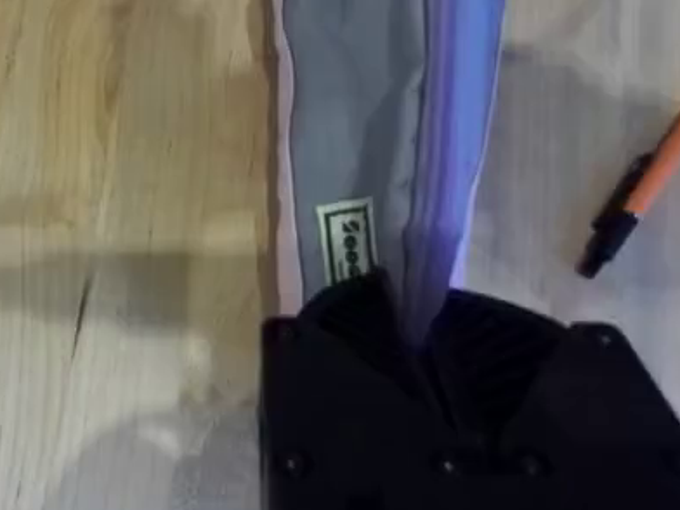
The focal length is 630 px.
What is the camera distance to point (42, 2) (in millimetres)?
265

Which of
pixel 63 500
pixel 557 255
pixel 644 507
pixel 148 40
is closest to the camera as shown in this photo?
pixel 644 507

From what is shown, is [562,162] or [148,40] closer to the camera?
[148,40]

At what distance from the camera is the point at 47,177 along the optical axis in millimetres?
250

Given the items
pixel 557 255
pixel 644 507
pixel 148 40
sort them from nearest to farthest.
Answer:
pixel 644 507 → pixel 148 40 → pixel 557 255

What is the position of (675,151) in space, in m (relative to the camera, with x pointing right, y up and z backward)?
(0.150, 0.047, -0.311)

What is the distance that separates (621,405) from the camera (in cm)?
12.2

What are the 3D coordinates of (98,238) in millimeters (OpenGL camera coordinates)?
(-100, 7, -250)

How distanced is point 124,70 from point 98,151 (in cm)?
3.9

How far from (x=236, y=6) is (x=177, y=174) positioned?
8.5 centimetres

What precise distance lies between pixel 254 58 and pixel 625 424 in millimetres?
220

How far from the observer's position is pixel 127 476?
0.772ft

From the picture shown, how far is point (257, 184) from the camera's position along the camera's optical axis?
0.270m

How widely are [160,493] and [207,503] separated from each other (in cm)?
1.9

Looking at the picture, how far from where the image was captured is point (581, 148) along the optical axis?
0.309 meters

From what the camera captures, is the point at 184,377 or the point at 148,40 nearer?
the point at 184,377

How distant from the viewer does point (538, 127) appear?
30.6 cm

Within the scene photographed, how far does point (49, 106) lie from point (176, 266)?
8.8 cm

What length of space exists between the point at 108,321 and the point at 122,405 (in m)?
0.034

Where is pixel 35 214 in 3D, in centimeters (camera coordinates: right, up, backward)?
(-12.5, 1.7, -24.6)

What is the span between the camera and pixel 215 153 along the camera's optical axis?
0.269m

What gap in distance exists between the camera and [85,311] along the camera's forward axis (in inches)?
9.58

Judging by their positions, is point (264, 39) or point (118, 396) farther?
point (264, 39)
